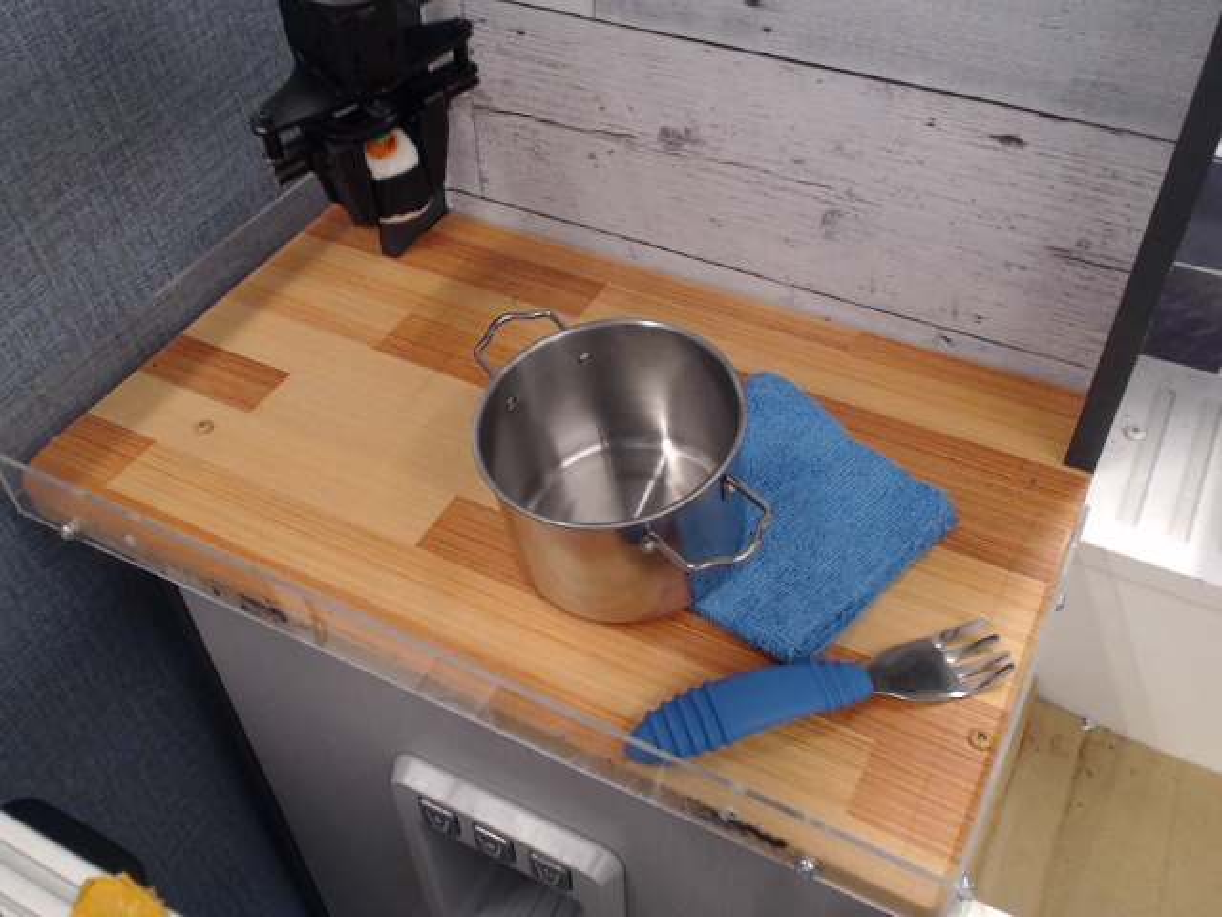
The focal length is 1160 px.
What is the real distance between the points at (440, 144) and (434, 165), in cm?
1.1
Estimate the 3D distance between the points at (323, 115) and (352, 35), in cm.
3.4
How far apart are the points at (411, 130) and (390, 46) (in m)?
0.056
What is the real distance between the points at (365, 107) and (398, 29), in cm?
4.3
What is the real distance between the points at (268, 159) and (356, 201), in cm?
4.1
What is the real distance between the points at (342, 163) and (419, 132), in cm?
4.3
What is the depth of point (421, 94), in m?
0.485
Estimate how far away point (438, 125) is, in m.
0.494
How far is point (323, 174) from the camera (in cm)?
50.0
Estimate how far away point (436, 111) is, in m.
0.488
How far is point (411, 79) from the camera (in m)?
0.484
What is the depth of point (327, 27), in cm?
43.6
